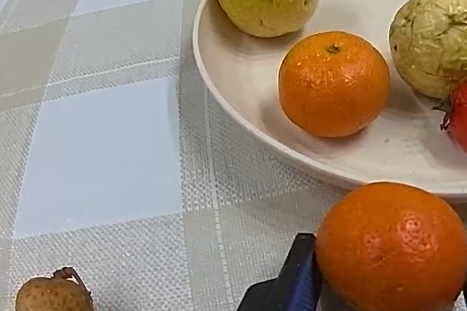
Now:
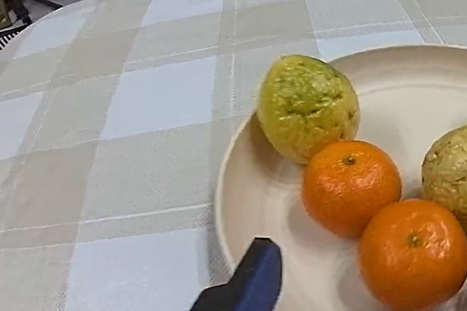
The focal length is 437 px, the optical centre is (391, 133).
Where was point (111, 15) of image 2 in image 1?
out of view
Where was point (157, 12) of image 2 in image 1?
out of view
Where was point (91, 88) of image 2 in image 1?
out of view
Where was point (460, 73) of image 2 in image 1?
out of view
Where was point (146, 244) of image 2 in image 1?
[115, 94]
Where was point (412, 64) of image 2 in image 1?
out of view
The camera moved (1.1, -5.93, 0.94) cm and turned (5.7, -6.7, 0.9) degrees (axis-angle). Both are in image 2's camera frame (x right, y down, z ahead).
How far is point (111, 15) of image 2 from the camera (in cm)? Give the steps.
Match in image 1: out of view, so can't triangulate
Depth by eye ≈ 40.6 cm
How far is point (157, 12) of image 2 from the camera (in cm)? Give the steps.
Match in image 1: out of view, so can't triangulate
Depth by eye ≈ 40.6 cm
